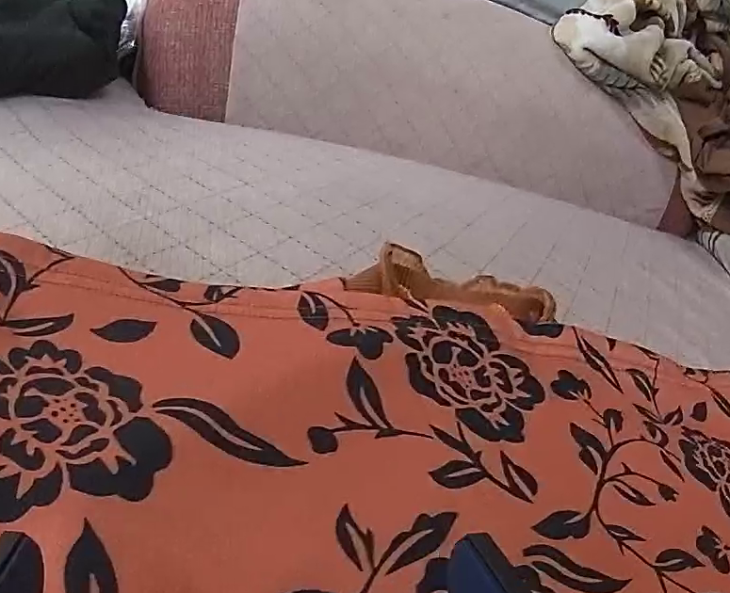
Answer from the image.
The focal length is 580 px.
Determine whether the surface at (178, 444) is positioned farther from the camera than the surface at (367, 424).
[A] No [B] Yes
[A]
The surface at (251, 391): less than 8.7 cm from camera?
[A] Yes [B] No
[B]
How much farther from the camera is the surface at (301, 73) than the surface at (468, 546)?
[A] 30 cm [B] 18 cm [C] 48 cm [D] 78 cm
[C]
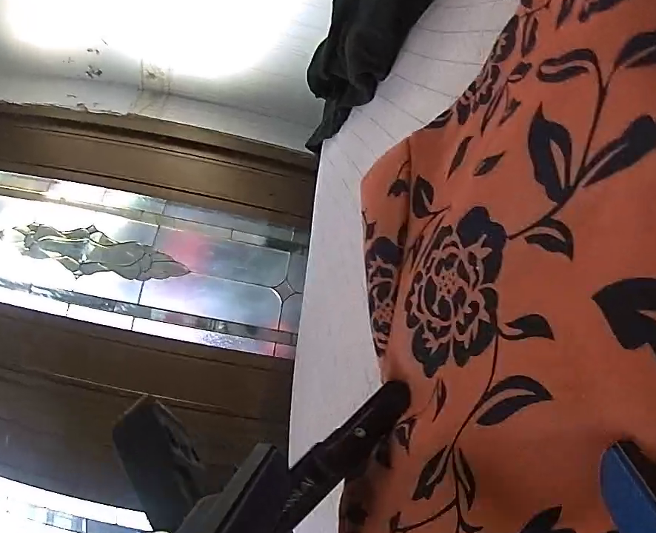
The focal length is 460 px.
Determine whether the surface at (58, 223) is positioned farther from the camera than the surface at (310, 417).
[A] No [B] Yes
[B]
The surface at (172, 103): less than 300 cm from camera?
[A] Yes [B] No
[A]
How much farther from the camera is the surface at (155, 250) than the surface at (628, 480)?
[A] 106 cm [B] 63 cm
[A]
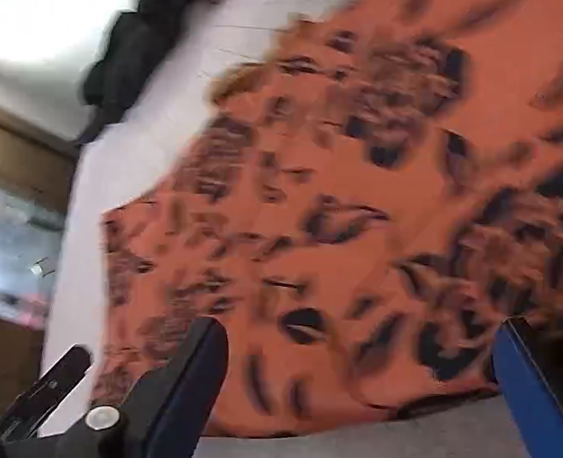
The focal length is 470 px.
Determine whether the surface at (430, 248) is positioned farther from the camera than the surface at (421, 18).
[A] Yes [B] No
[B]
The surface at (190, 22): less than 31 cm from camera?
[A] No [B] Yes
[A]
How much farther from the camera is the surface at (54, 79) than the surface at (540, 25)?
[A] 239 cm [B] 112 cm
[B]
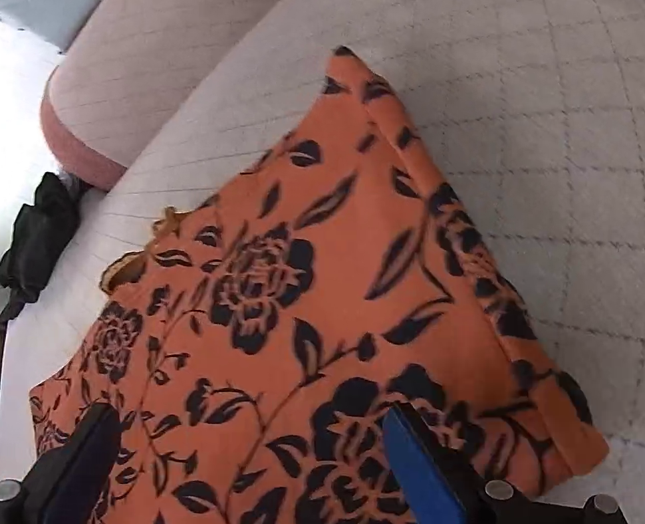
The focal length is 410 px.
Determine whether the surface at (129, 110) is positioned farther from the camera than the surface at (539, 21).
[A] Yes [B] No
[A]
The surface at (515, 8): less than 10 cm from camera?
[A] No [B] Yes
[A]
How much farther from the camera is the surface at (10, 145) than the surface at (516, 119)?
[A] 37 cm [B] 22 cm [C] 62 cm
[C]
